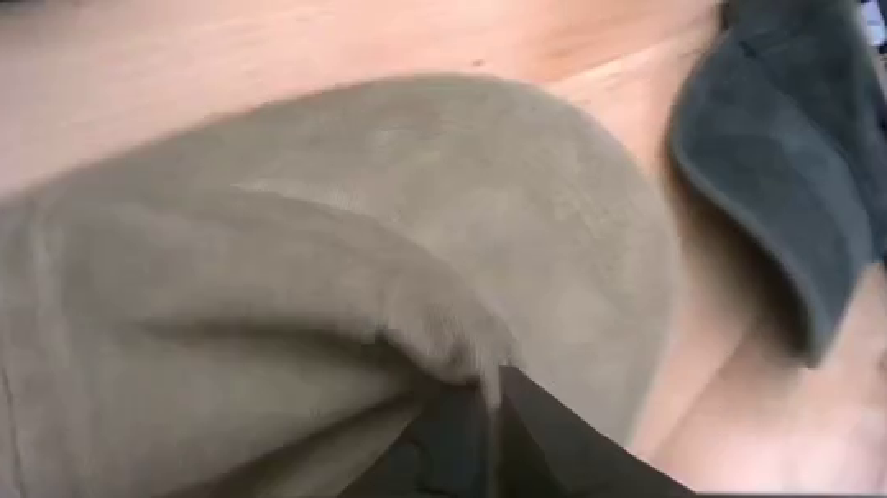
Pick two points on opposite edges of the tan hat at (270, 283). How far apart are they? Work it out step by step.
Actual size ≈ 7.6 cm
Opposite edges: (238, 117), (301, 441)
Size in pixels = √((301 − 238)² + (441 − 117)²) = 330 px
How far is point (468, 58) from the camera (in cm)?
18.2
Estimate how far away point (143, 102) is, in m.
0.119
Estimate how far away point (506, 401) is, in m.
0.087
